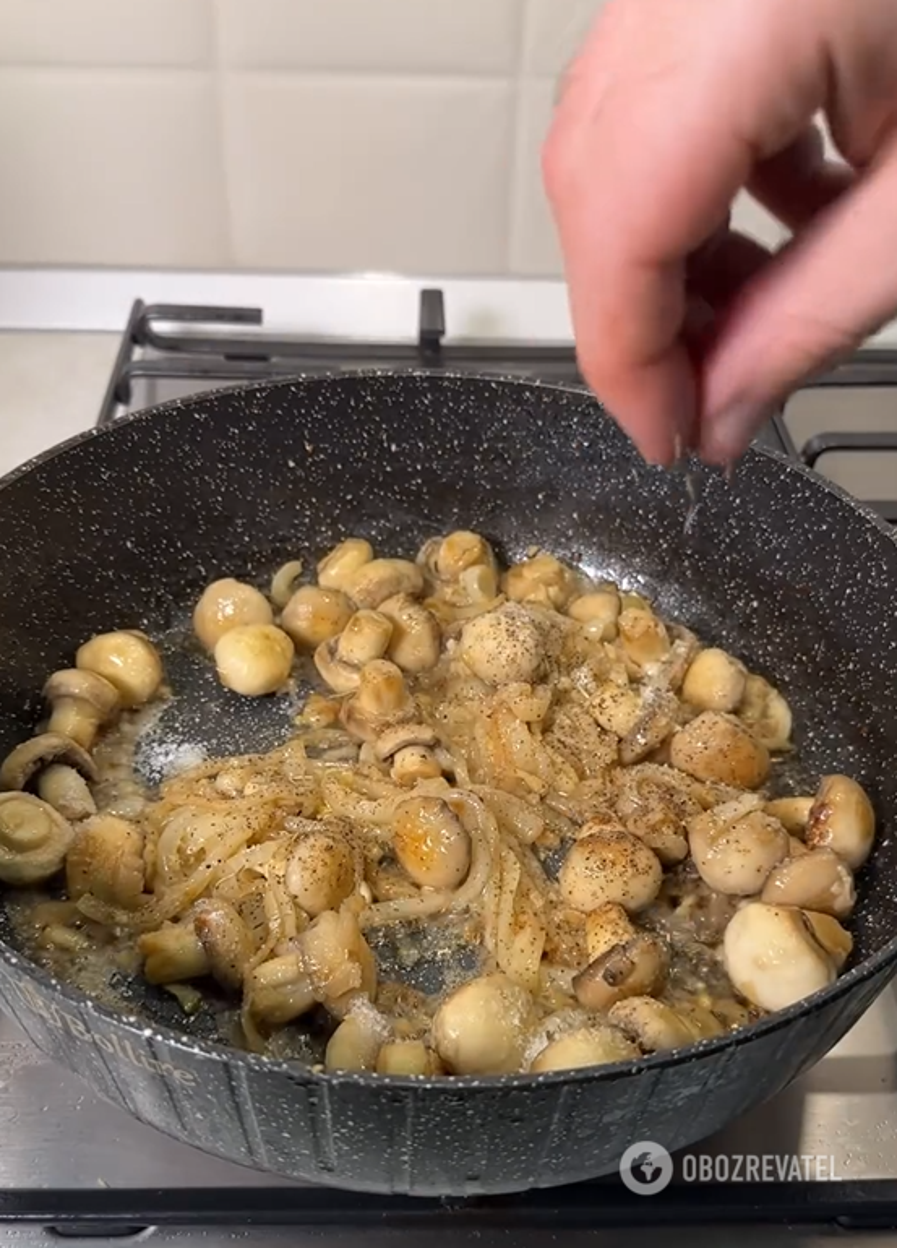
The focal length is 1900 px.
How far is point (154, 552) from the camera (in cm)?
68.6
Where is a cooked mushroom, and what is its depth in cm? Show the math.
Pixel: (779, 955)
Endpoints: (724, 943), (839, 966)
Size in the image = √((839 - 724)² + (966 - 943)²) = 117 px
Physical size ≈ 3.4 cm
Distance = focal length × physical size / size in the image = 1900 × 3.4 / 117 = 55.2 cm
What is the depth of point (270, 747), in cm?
64.6
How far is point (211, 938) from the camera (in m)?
0.554
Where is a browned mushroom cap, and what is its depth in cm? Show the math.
Pixel: (622, 972)
Endpoints: (576, 998), (665, 950)
Size in the image = √((665 - 576)² + (998 - 950)²) = 101 px
Physical size ≈ 2.9 cm
Distance = focal length × physical size / size in the image = 1900 × 2.9 / 101 = 54.6 cm
